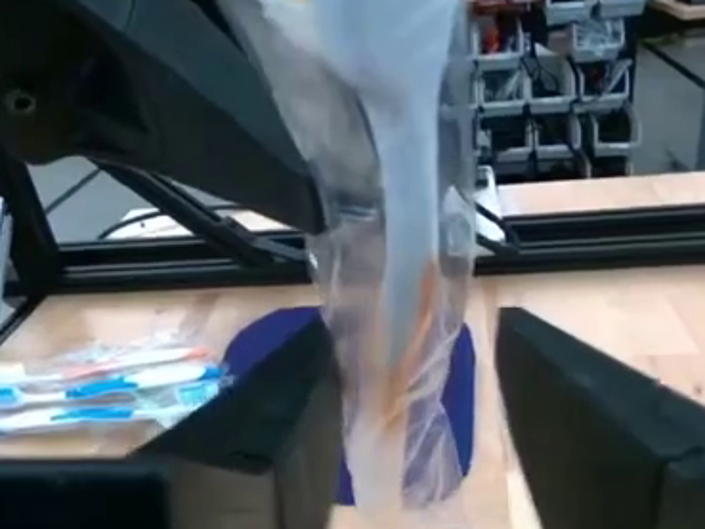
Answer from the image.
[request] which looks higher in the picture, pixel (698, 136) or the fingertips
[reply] pixel (698, 136)
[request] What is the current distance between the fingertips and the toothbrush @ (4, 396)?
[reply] approx. 0.447 meters
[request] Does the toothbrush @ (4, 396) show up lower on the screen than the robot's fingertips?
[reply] yes
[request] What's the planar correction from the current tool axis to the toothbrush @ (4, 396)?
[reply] 0.269 meters left, 0.218 meters down
